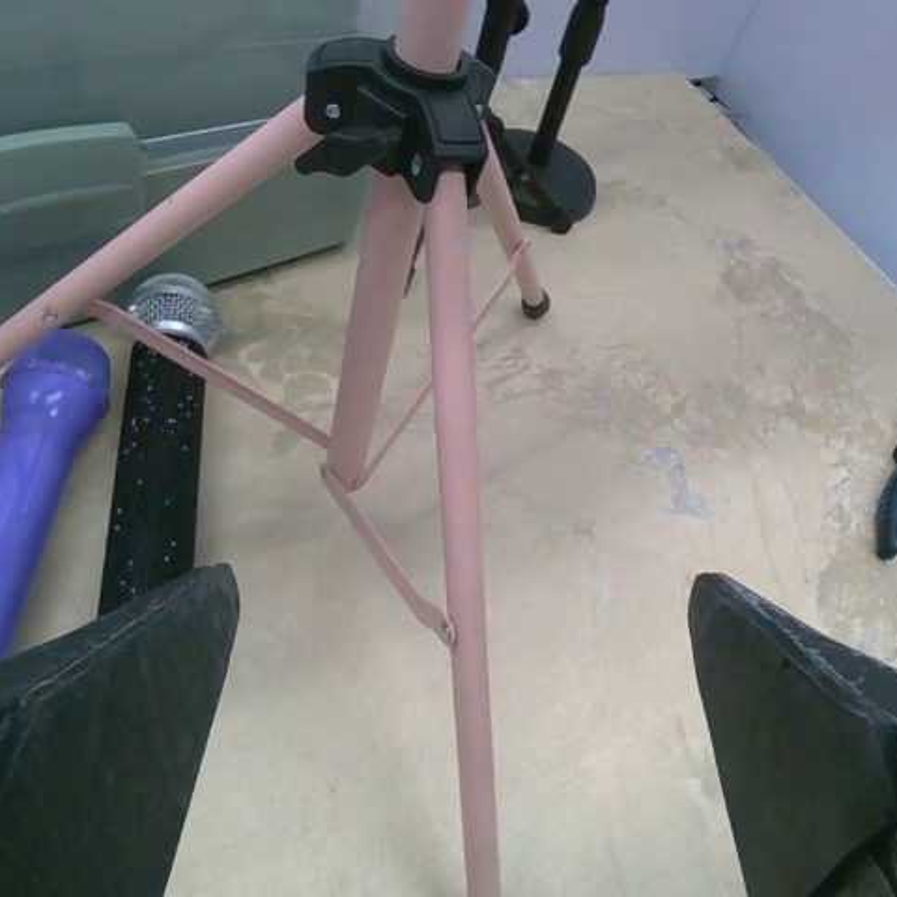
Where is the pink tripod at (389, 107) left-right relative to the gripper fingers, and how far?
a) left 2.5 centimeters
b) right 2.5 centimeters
a)
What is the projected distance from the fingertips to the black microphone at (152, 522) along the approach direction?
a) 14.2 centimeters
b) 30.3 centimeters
a)
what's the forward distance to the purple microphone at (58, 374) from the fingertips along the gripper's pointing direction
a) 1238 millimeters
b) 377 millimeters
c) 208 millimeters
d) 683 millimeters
c)
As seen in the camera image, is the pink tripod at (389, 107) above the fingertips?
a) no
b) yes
b)
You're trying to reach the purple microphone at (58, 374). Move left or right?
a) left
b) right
a)
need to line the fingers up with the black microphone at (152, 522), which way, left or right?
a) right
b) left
b)
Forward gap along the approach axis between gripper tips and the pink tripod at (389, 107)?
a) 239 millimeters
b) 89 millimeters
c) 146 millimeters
c)
